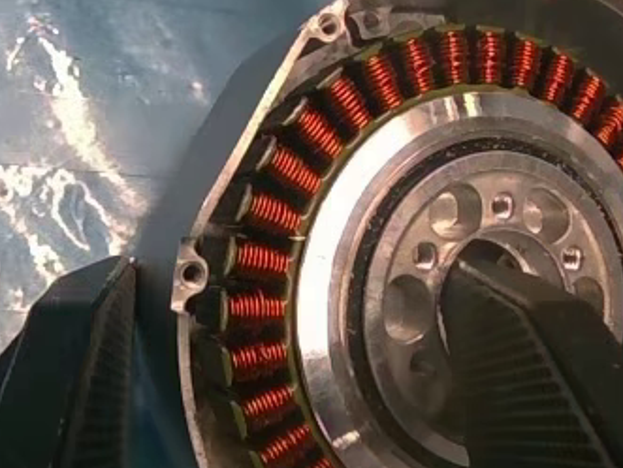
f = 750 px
the surface at 175,247 to the motor housing @ 426,309 dist - 3.7 centimeters
the surface at 251,218 observed depth - 10.3 centimeters
distance camera to the surface at 224,369 - 10.0 centimeters
the motor housing @ 426,309 distance from viewpoint - 11.0 centimeters
range the surface at 251,218 to the surface at 224,369 - 2.1 centimeters
distance from camera to the surface at 409,367 - 10.8 centimeters
lens-to-surface at 175,247 distance - 10.3 centimeters
range to the surface at 383,416 - 10.6 centimeters
